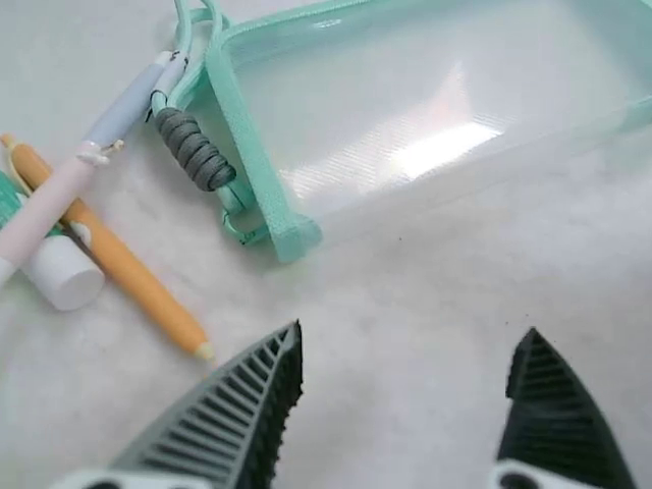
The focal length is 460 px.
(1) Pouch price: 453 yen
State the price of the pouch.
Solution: The pouch costs 453 yen.
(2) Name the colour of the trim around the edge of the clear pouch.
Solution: Mint green
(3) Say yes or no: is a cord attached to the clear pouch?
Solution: Yes, it is.
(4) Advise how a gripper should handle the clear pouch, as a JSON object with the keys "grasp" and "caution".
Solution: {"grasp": "Pinch the fabric trim along its edge", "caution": "Grip gently and keep the attached cord from snagging"}
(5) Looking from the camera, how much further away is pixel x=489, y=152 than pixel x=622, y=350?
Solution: Along the optical axis, pixel x=489, y=152 is offset behind pixel x=622, y=350 by 4.1 cm.
